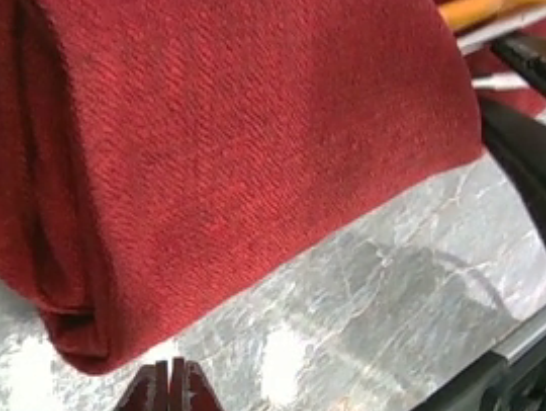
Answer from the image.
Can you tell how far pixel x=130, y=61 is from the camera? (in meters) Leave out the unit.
0.133
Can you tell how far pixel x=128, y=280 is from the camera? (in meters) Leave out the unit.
0.147
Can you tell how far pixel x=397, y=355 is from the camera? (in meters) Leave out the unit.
0.347
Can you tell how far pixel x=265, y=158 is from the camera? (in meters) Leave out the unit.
0.169
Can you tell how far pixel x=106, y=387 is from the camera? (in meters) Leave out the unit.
0.195
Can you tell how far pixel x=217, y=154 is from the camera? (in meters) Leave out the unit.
0.156
